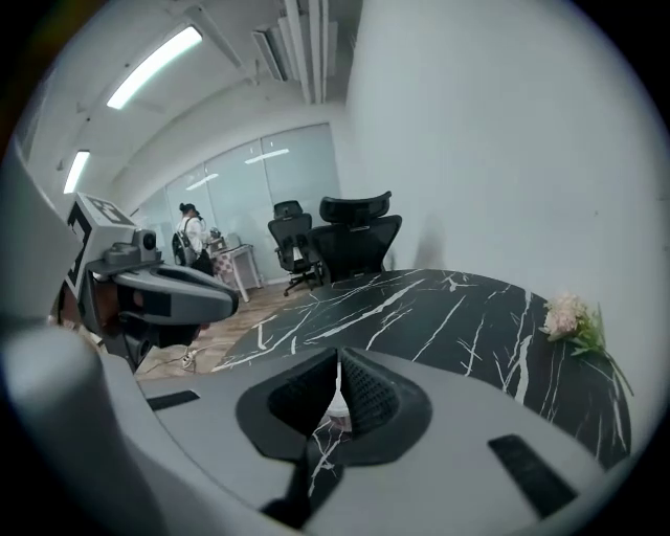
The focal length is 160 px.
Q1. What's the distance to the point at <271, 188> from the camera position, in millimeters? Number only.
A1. 2291

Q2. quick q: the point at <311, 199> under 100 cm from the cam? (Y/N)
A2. N

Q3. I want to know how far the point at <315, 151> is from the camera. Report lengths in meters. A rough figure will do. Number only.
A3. 2.14

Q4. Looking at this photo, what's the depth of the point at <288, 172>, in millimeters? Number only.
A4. 2223

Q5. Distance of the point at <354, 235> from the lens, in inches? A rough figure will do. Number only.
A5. 32

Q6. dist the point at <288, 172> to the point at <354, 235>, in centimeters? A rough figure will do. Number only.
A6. 216

